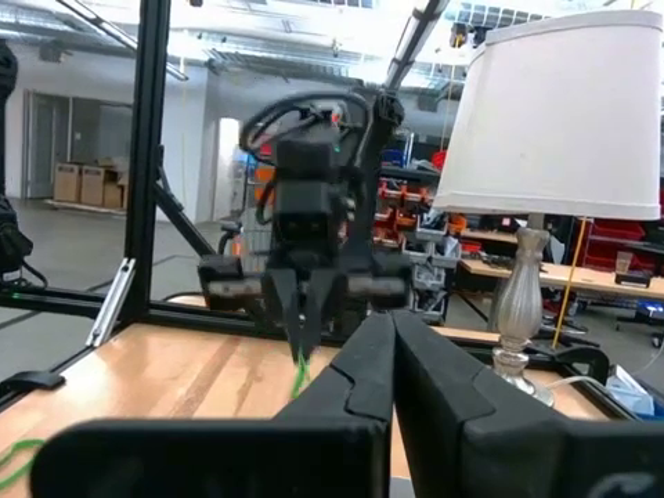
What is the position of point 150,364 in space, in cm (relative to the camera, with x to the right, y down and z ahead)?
(-24.0, 15.3, 59.6)

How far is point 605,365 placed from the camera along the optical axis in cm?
73.5

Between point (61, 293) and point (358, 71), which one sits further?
point (358, 71)

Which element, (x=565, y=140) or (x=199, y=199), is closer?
(x=565, y=140)

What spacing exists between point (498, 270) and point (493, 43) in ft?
6.383

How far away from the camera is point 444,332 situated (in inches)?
32.82

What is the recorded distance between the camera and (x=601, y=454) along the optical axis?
0.109ft

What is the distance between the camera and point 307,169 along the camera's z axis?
0.371 m

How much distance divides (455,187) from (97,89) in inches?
214.15

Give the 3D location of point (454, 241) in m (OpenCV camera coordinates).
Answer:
(0.609, -0.038, 2.210)

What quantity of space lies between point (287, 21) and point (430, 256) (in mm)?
3228

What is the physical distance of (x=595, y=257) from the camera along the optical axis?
337.3 centimetres

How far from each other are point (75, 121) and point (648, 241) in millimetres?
5731

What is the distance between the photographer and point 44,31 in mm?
4779

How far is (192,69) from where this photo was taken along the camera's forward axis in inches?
194.27

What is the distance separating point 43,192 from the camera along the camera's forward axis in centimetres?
503.3

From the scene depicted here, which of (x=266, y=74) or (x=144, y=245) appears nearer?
(x=144, y=245)

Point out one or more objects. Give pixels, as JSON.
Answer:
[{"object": "band", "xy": [298, 371]}]
